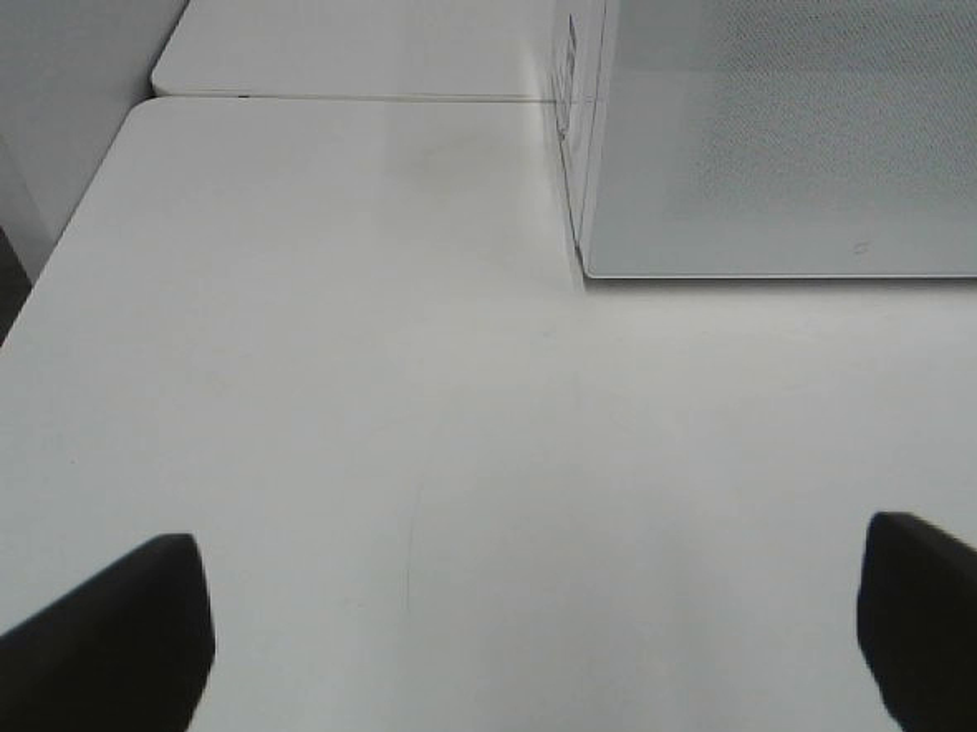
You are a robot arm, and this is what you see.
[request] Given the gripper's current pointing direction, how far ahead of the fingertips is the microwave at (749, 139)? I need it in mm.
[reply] Still 366 millimetres.
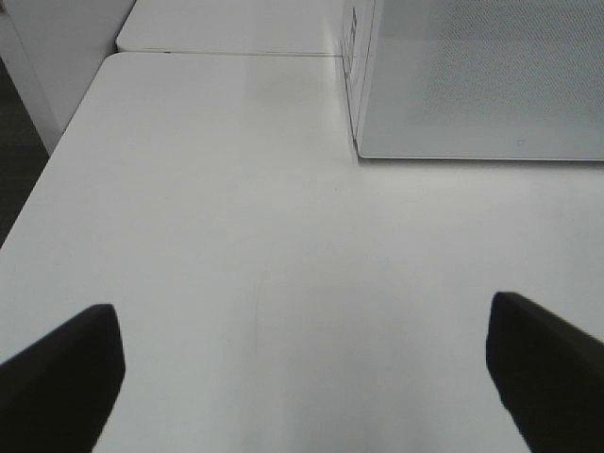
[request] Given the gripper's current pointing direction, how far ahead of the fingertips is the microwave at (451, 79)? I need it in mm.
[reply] Still 357 millimetres.
